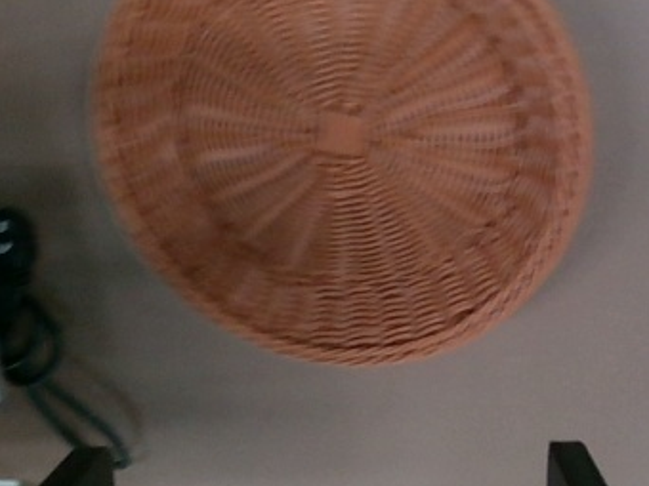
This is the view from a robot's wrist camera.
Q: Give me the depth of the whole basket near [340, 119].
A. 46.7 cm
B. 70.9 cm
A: A
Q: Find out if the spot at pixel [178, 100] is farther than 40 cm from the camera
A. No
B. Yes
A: B
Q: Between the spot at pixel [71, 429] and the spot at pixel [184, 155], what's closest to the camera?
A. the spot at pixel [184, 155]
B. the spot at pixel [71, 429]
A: A
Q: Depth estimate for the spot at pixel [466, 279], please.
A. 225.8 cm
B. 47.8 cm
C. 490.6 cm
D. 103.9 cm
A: B
